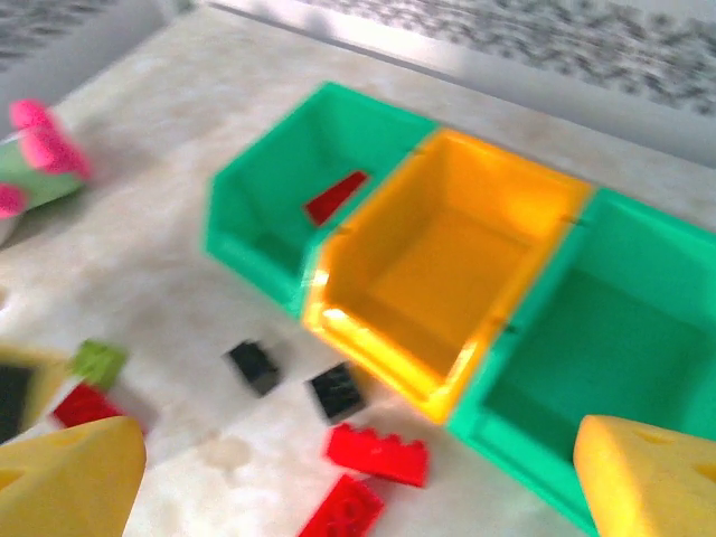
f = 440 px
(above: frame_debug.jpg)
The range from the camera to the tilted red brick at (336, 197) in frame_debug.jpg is 388 millimetres.
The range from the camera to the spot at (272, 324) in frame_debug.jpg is 359 millimetres.
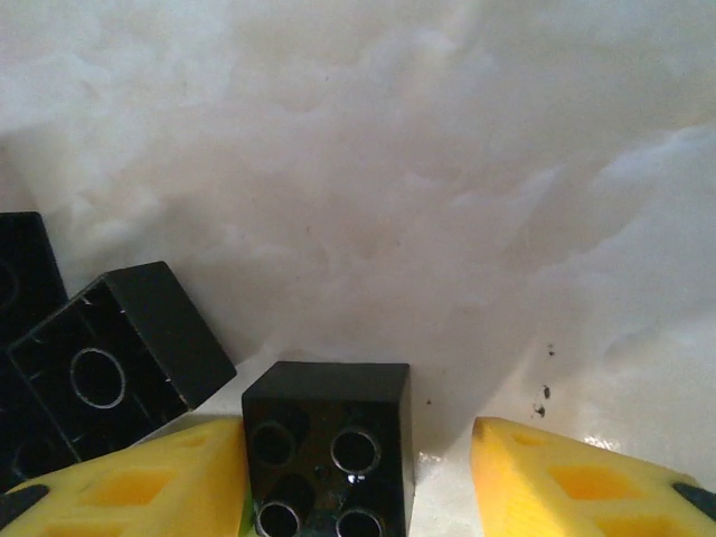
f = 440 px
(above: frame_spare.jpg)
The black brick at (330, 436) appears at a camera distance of 84 millimetres.
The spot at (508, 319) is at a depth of 92 millimetres.
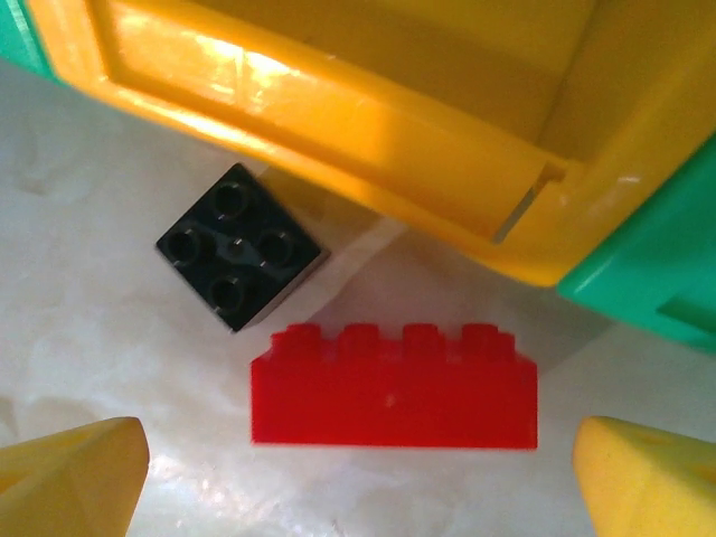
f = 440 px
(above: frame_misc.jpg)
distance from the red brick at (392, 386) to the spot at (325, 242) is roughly 49 millimetres
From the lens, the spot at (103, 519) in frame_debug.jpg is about 80 millimetres away.
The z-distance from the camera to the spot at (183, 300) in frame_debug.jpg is 383 millimetres.
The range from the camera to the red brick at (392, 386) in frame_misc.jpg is 97 millimetres.
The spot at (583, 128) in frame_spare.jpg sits 84 millimetres from the camera.
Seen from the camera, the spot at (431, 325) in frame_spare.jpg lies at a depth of 96 millimetres.
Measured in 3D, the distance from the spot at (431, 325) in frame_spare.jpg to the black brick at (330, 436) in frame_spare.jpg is 32 millimetres.
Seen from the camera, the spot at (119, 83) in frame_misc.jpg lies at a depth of 93 millimetres.
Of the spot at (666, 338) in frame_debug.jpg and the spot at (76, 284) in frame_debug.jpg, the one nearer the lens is the spot at (666, 338) in frame_debug.jpg.
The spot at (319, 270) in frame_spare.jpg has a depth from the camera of 99 millimetres.
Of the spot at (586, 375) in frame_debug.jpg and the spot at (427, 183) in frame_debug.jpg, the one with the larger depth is the spot at (427, 183) in frame_debug.jpg.
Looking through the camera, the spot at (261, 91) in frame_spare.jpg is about 96 millimetres away.
